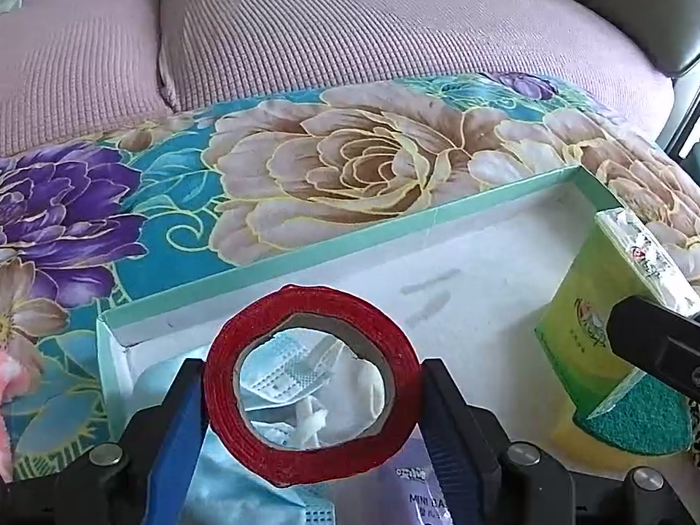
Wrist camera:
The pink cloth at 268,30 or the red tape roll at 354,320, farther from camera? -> The pink cloth
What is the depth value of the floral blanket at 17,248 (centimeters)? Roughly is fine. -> 23 cm
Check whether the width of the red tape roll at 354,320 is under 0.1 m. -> Yes
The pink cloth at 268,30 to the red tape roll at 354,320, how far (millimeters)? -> 401 mm
